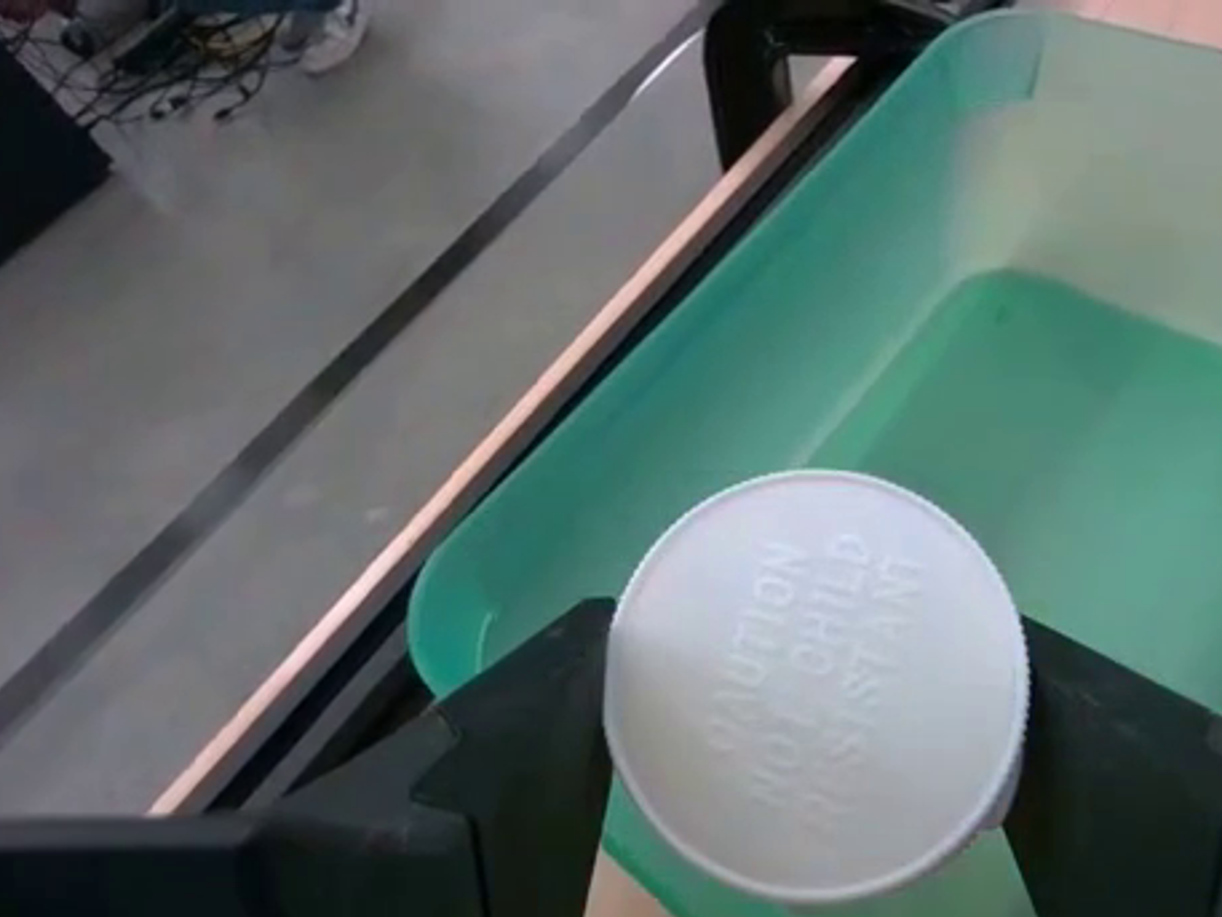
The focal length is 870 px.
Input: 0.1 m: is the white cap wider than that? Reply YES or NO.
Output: NO
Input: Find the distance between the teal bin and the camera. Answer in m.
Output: around 0.214 m
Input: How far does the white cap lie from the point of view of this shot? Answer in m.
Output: around 0.091 m
